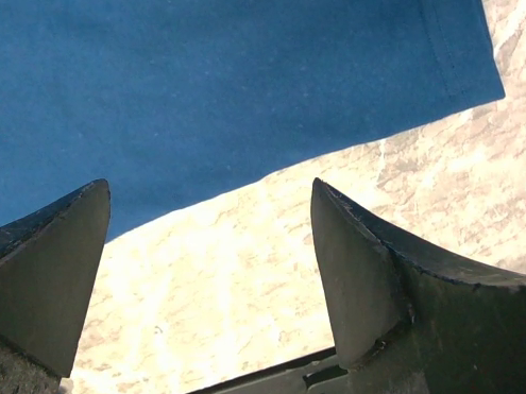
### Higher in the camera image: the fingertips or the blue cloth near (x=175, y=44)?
In the camera image, the blue cloth near (x=175, y=44) appears higher than the fingertips.

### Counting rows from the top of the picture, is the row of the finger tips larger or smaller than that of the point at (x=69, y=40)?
The row number is larger for the finger tips.

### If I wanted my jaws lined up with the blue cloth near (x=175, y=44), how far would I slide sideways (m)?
0.020 meters to the left or so.

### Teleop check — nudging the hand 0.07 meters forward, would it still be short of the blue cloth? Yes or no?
yes

